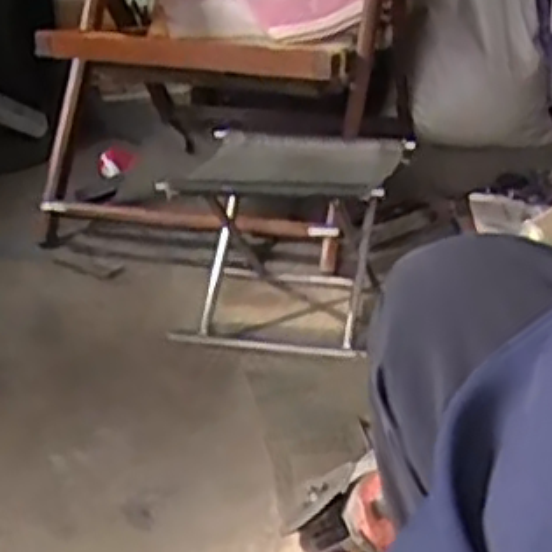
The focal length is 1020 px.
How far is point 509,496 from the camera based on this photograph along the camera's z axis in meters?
0.348

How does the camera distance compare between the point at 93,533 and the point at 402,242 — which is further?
the point at 402,242

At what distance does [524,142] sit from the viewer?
1.831 meters

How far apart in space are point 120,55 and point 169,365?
46.1cm

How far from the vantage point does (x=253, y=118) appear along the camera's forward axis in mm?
1976

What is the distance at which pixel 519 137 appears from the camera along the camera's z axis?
5.988ft

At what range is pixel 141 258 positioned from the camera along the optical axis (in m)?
1.581

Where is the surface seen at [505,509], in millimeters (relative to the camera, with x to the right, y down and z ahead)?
(77, 78, 348)

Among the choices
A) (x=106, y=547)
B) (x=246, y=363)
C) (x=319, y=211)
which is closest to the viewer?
(x=106, y=547)

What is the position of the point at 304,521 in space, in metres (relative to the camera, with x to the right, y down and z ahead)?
(0.027, 0.228, 0.970)

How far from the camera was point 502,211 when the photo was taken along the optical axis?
59.23 inches

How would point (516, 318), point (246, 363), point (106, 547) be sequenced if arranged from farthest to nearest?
point (246, 363) > point (106, 547) > point (516, 318)

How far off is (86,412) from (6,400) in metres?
0.104

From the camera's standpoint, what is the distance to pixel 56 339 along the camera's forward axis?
4.615 ft

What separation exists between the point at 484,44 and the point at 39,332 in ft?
2.862

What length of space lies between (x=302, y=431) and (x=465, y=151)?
825 millimetres

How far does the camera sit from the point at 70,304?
58.93 inches

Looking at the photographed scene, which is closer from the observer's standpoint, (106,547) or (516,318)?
(516,318)

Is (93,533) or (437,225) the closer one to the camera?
(93,533)

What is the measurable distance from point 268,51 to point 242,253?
29.9cm

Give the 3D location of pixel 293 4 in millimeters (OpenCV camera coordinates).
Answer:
(26, -405, 1497)

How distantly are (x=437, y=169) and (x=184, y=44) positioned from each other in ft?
1.788

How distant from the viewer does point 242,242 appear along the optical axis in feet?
4.938
